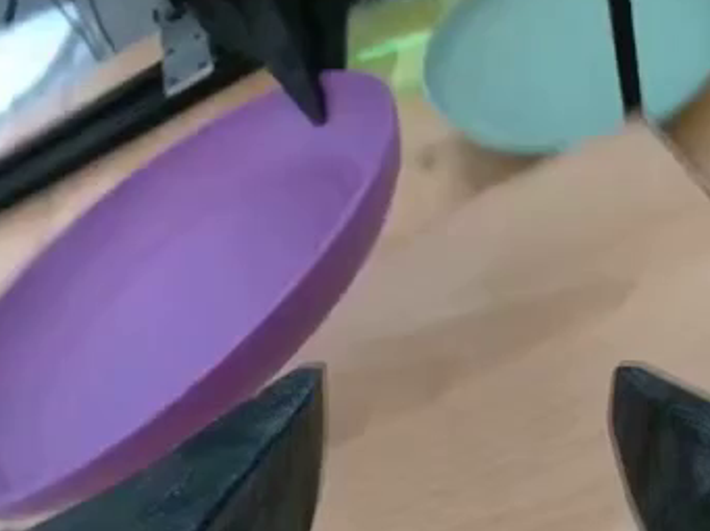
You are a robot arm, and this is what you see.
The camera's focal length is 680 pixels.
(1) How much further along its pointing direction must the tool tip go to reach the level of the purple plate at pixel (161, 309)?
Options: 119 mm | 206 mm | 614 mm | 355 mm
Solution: 119 mm
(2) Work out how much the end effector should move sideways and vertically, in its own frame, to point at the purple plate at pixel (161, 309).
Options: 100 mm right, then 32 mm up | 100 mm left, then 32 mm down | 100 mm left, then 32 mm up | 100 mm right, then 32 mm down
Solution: 100 mm left, then 32 mm down
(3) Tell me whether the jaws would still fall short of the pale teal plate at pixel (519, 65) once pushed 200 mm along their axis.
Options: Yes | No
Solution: Yes
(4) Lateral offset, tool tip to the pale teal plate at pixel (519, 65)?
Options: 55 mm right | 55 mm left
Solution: 55 mm right
